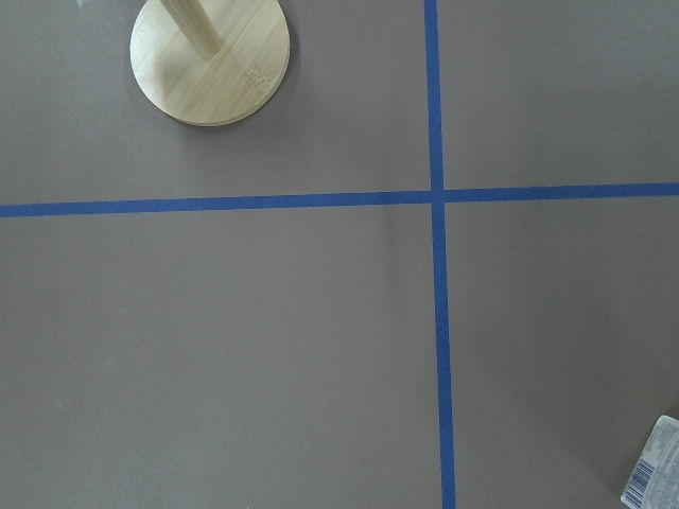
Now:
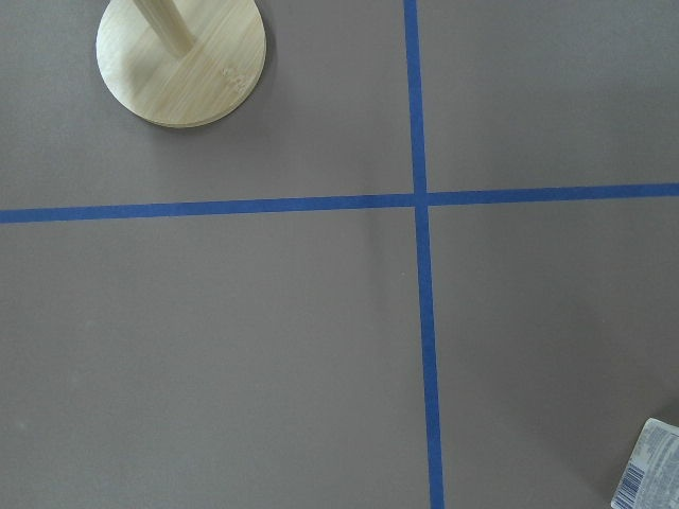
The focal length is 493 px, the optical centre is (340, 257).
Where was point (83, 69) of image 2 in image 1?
[117, 70]
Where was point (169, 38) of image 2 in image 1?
[197, 41]
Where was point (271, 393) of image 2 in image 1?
[290, 381]
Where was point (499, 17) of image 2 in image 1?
[519, 16]
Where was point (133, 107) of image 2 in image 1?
[163, 107]
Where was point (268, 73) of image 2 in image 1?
[292, 73]
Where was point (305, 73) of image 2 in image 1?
[327, 73]
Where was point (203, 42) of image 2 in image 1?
[230, 44]
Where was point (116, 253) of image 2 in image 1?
[147, 245]
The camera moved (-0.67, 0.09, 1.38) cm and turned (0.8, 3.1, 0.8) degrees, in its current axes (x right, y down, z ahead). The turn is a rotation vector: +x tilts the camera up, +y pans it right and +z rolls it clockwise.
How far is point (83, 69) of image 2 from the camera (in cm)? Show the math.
Same point in image 1: (117, 70)
Lens distortion: small
With the camera's turn undone = (117, 70) rotated by (-0.8, -3.1, -0.8) degrees = (83, 76)
Shift in y = 76 - 69 = 7 px, too small to triangulate
Estimated depth ~ 37.7 cm
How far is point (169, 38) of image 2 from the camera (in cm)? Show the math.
Same point in image 1: (197, 41)
Lens distortion: small
With the camera's turn undone = (197, 41) rotated by (-0.8, -3.1, -0.8) degrees = (166, 48)
Shift in y = 48 - 38 = 10 px
Pixels from centre = 48 - 257 = -209 px
Depth = (focal length * move down - pixels from centre * move ahead) / shift = (493 * 0.09 - (-209) * 1.38) / 10 = (44.37 - (-288.42)) / 10 = 332.79 / 10 = 33.3 cm
